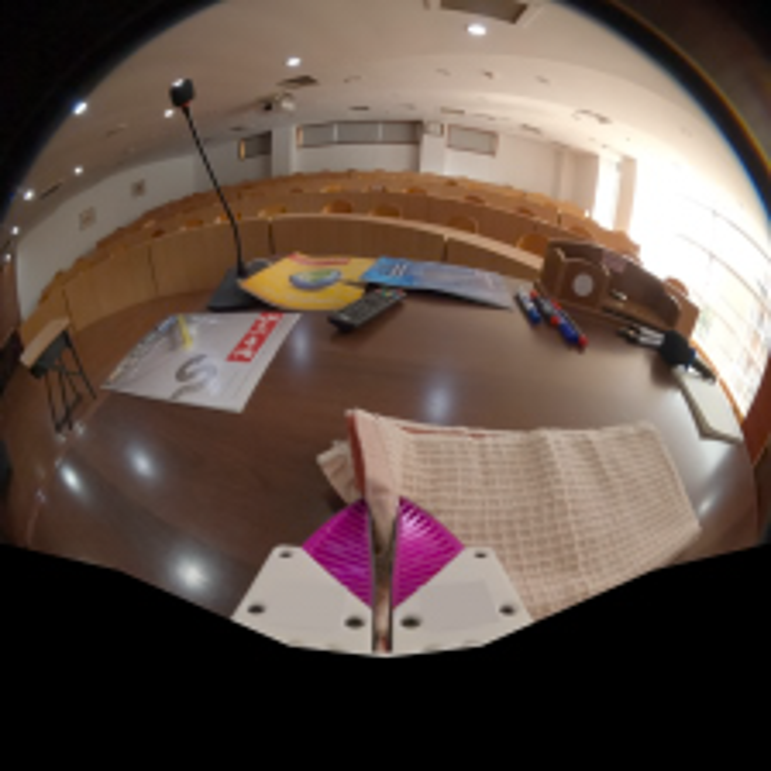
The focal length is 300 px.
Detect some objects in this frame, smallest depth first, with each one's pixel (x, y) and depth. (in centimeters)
1. white paper poster: [201, 359]; 34.1 cm
2. black remote control: [363, 311]; 41.0 cm
3. black gooseneck microphone: [228, 297]; 45.7 cm
4. yellow paper folder: [301, 280]; 52.9 cm
5. blue magazine: [404, 273]; 56.4 cm
6. wooden chair: [535, 242]; 216.4 cm
7. wooden chair: [459, 222]; 231.5 cm

